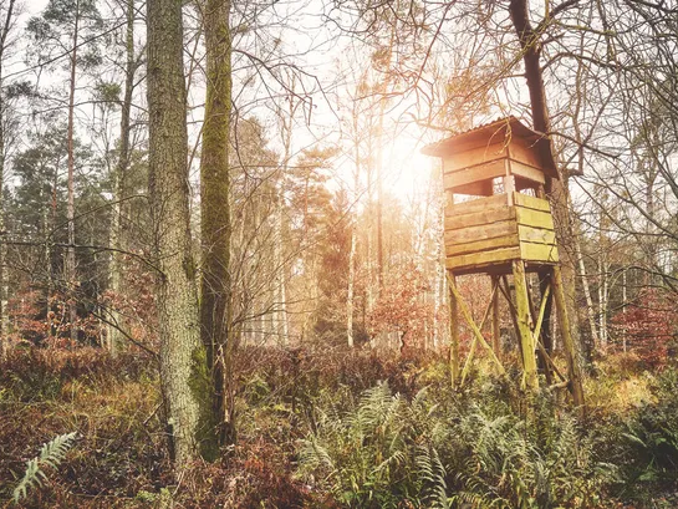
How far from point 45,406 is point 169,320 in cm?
441

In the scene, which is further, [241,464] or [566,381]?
[566,381]

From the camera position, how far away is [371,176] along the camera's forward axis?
1784 cm

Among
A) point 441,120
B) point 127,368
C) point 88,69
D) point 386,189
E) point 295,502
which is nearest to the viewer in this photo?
point 295,502

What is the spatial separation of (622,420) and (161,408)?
5.58 metres

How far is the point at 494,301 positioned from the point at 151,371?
6034 mm

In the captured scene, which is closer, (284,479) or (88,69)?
(284,479)

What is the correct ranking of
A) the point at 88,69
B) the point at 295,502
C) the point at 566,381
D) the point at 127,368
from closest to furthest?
the point at 295,502 < the point at 566,381 < the point at 127,368 < the point at 88,69

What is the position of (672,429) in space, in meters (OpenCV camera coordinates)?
(3.76, 1.98, 4.81)

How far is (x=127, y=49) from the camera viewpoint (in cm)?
1163

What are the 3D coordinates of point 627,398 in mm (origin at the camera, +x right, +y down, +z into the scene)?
(5269, 2634, 7781)

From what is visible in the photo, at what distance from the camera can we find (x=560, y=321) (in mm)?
6421

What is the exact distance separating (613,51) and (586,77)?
905 millimetres

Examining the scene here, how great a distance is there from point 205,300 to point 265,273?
0.76m

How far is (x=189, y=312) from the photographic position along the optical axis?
401cm

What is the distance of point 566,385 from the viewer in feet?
20.3

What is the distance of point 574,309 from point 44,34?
1683cm

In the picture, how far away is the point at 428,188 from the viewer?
19.1m

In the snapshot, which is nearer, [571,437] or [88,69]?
[571,437]

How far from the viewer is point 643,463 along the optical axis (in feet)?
15.8

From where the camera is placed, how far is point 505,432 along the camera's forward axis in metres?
4.49

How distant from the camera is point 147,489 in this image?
3905mm

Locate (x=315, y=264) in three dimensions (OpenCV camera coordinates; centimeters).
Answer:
(-132, 56, 2389)
